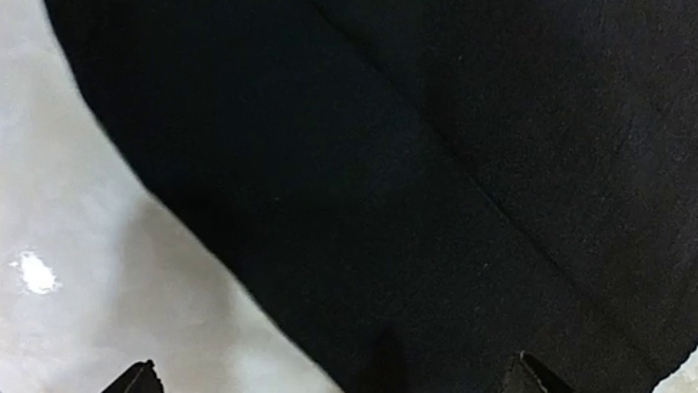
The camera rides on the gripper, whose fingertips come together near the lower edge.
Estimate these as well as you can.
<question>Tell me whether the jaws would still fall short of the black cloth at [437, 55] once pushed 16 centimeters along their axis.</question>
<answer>no</answer>
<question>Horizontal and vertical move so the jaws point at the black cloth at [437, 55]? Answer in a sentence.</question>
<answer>Pointing the fingers straight at the black cloth at [437, 55] calls for a shift of 3.7 centimeters right and 4.5 centimeters up.</answer>
